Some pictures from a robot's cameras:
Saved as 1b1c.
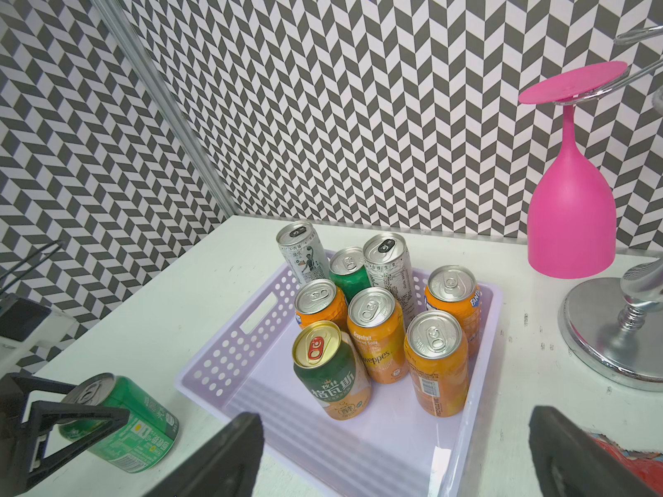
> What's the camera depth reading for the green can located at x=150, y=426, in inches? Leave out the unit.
14.2
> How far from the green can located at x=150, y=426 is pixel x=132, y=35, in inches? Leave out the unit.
28.4
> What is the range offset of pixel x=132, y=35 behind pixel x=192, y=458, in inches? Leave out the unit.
24.0
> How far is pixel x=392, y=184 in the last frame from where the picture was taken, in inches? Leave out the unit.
21.6
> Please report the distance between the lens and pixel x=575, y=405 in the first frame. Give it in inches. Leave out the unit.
10.3
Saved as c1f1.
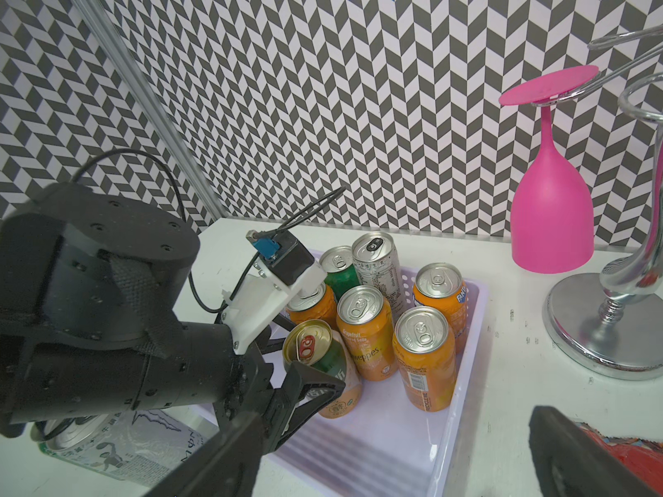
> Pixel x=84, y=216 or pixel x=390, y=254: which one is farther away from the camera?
pixel x=390, y=254
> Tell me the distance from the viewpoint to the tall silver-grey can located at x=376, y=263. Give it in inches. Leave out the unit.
12.8
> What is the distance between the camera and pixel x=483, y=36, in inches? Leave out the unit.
13.6
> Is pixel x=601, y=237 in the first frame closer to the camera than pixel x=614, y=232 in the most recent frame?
Yes
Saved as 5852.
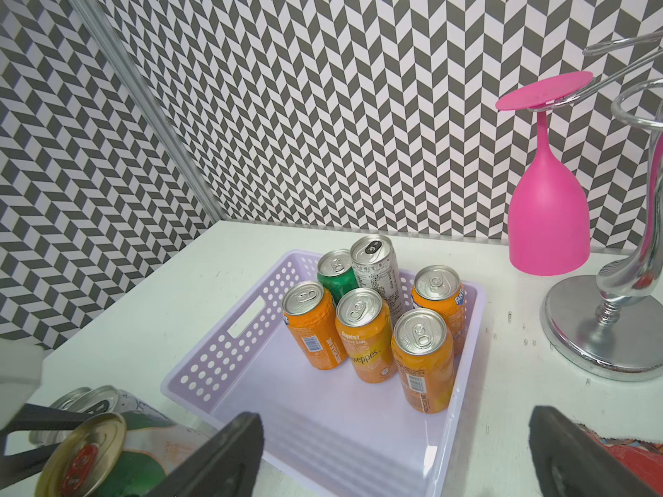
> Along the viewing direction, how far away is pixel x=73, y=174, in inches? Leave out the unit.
26.2
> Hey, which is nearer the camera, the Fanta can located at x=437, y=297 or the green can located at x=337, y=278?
Fanta can
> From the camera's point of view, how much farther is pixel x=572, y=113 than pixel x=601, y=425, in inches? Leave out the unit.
3.7
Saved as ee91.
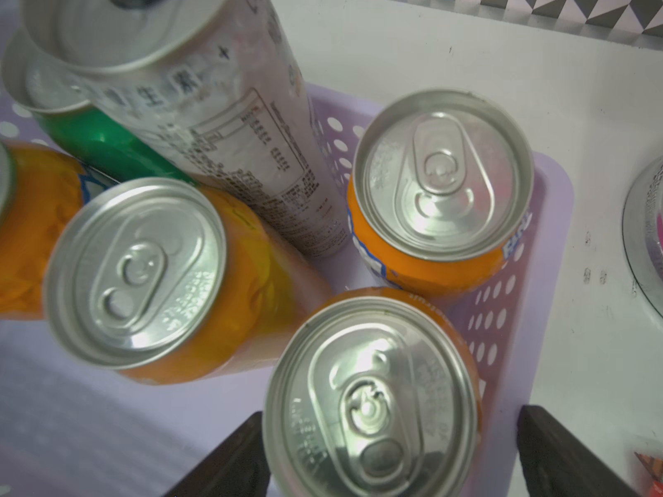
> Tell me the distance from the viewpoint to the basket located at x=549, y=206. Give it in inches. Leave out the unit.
4.3
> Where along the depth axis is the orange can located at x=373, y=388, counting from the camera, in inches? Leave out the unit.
2.7
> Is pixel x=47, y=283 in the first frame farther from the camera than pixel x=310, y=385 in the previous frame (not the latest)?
Yes
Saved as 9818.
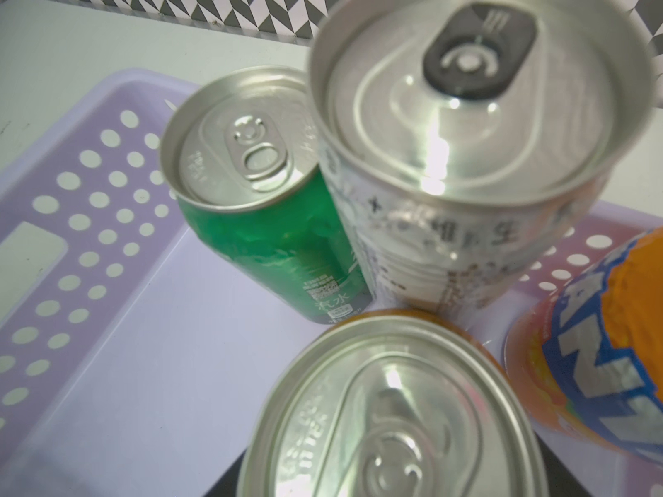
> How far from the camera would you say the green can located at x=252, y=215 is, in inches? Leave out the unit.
3.3
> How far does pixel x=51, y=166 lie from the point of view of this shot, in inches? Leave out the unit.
6.9
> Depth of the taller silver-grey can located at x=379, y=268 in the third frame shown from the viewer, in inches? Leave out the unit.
13.0
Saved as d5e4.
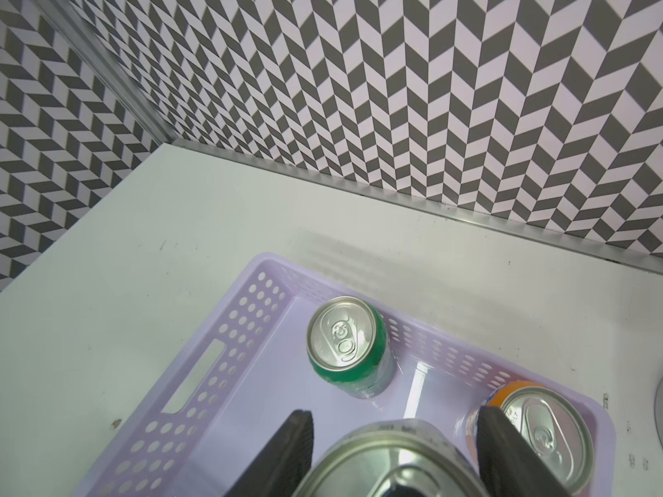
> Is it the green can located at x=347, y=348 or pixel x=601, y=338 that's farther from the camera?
pixel x=601, y=338
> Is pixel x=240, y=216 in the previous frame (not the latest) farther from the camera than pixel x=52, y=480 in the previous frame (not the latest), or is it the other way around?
pixel x=52, y=480 in the previous frame (not the latest)
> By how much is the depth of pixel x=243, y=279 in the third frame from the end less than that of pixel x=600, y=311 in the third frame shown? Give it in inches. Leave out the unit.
7.9
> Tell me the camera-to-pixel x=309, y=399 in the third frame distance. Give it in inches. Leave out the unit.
14.6
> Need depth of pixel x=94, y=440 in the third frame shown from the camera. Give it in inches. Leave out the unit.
8.6
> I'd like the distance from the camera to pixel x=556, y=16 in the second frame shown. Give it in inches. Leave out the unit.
11.7
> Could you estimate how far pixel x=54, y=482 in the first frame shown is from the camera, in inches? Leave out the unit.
15.9
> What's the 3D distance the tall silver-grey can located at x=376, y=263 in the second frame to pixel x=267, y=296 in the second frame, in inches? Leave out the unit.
5.4
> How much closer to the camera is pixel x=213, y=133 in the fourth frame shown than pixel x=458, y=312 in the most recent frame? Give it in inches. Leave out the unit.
8.7
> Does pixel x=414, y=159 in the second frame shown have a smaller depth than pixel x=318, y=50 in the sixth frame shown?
No
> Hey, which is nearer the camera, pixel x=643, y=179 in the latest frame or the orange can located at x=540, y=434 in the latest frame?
orange can located at x=540, y=434 in the latest frame
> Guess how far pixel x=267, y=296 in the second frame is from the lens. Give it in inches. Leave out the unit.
9.5
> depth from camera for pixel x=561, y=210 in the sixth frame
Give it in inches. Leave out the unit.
11.7
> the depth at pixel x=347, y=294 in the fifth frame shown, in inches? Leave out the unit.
5.2
